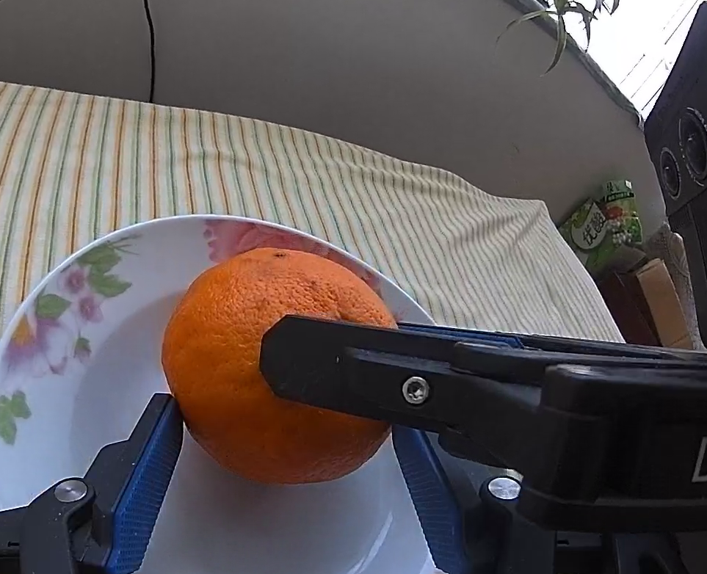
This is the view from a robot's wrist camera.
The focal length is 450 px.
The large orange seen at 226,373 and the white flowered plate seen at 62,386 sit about 0.051 m from each other.
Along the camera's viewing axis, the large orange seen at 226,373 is 0.103 m out.
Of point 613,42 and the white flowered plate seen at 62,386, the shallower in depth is the white flowered plate seen at 62,386.
